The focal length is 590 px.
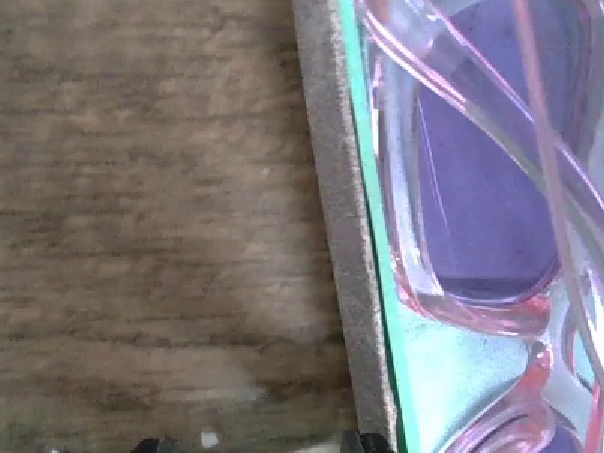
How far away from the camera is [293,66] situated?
91 mm

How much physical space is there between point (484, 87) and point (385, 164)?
2.2 cm

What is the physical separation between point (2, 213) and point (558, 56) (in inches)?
3.67

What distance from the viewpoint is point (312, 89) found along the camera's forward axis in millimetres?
90

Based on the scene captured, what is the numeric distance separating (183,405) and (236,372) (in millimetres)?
10

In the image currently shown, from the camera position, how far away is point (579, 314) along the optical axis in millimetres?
115

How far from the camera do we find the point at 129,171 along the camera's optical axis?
0.085 m

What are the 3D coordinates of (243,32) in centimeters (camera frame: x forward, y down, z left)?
(8.8, -2.9, 0.9)

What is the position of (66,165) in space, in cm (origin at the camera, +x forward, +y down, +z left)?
(8.2, -0.9, 3.4)

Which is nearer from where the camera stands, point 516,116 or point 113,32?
point 113,32

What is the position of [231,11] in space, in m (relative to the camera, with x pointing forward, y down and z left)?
(0.087, -0.031, 0.010)

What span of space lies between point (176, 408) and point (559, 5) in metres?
0.092

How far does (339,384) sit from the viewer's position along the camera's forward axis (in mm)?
103

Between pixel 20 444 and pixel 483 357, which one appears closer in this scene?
pixel 20 444

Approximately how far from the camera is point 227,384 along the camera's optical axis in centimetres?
9.5

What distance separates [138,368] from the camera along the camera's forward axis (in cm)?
9.0

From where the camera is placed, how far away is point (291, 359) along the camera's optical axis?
0.324 ft

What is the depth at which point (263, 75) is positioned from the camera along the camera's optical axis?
90 mm

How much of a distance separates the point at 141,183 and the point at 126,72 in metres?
0.016

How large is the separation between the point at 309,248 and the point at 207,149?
0.076 ft
